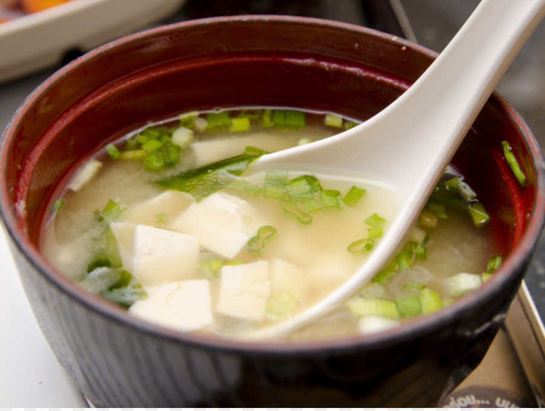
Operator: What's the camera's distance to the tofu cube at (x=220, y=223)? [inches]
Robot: 6.9in
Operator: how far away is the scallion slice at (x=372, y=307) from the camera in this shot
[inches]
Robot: 6.2in
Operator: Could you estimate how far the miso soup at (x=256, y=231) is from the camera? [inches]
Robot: 6.9in
